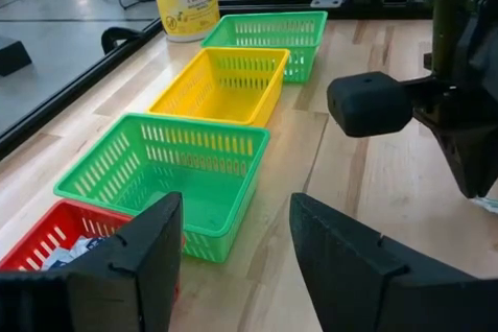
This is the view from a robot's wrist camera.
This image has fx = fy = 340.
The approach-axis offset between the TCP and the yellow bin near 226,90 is 34.8 centimetres.
